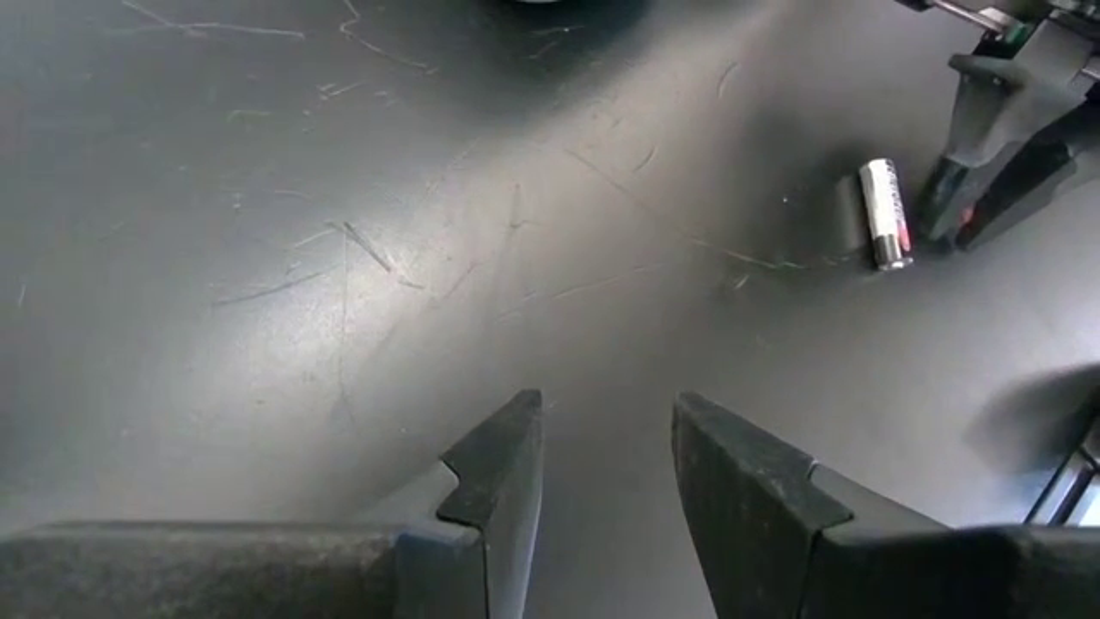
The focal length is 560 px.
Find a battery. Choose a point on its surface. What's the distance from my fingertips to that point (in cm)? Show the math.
Where the fingertips would meet: at (606, 412), depth ≈ 11.0 cm
Battery: at (884, 205), depth ≈ 25.0 cm
Forward = object depth − fingertip depth = 25.0 − 11.0 = 14.0 cm
Right of the fingertips ≈ 13.9 cm
Down from the fingertips ≈ -6.9 cm
Total distance = √(forward² + right² + down²) = √(14.0² + 13.9² + (-6.9)²) = 20.9 cm
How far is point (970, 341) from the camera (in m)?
0.255
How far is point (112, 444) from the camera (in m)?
0.171
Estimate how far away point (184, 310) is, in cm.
18.4
